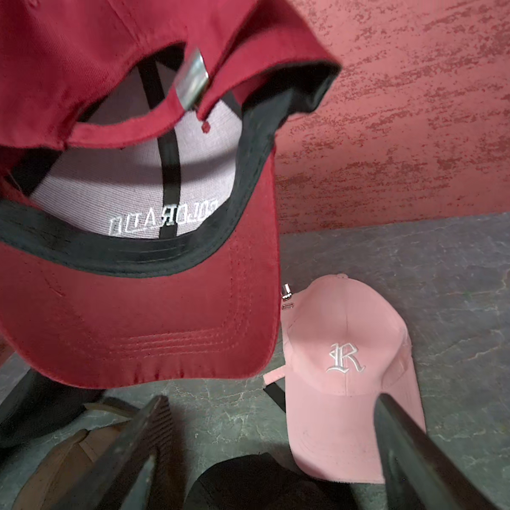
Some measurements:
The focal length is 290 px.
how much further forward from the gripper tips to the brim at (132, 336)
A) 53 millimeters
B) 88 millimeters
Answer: B) 88 millimeters
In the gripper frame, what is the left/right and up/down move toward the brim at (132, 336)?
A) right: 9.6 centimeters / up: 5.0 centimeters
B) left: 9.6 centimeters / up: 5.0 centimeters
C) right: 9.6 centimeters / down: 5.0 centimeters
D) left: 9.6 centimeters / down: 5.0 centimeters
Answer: D) left: 9.6 centimeters / down: 5.0 centimeters
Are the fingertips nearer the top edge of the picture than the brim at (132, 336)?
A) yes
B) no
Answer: B) no
